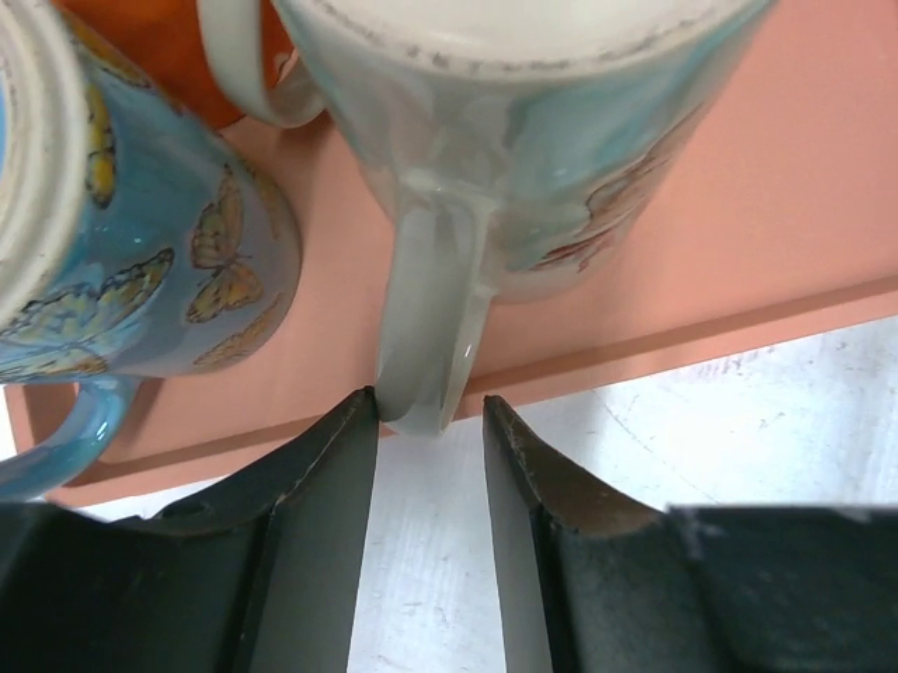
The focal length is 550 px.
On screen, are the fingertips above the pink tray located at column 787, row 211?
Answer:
no
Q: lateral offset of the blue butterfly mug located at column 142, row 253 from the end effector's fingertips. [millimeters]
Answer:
left 57 mm
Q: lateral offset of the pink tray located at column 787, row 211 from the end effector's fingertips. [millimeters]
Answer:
right 123 mm
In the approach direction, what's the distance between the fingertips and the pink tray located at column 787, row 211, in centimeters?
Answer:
7.6 cm
